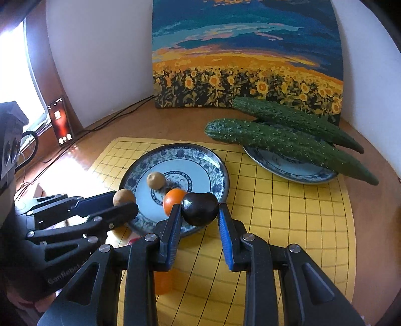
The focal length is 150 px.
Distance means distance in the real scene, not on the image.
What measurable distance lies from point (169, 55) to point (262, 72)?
0.224 m

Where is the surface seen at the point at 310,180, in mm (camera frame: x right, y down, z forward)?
(134, 14, 154)

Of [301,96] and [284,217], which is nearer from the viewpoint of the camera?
[284,217]

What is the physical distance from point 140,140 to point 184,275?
252 mm

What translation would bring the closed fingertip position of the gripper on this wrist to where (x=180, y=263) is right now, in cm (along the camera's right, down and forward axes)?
(-2.2, 6.1, 0.7)

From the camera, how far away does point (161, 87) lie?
1.156ft

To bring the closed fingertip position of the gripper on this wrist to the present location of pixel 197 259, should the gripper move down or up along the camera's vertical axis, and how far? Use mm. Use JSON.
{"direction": "down", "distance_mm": 56}

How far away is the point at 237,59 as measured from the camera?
271 millimetres

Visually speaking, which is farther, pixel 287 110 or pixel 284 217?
pixel 287 110

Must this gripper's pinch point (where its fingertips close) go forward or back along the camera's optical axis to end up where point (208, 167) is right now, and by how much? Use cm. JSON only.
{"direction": "forward", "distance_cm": 8.0}

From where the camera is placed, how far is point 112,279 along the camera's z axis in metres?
0.051

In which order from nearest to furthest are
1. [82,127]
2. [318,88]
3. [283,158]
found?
[283,158], [318,88], [82,127]

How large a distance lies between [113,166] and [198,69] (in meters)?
0.279

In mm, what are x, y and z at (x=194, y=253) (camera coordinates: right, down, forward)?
(-7, 88, 142)

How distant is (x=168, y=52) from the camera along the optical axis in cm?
30.0

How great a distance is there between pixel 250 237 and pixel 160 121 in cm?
32.3

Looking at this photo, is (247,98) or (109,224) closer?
(109,224)

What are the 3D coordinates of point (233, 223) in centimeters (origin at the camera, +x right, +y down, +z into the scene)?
(2.0, 3.5, 9.1)

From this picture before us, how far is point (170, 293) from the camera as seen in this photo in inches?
4.46

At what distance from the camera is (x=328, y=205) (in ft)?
0.486

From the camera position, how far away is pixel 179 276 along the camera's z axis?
0.126 meters

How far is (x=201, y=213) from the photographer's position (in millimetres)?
107

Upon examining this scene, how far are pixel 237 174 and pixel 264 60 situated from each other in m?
0.265

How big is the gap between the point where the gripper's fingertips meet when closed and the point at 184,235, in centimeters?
3.7

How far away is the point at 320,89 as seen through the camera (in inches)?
9.40

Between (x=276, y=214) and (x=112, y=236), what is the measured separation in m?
0.202

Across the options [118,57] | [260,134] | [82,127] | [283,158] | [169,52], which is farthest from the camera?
[82,127]
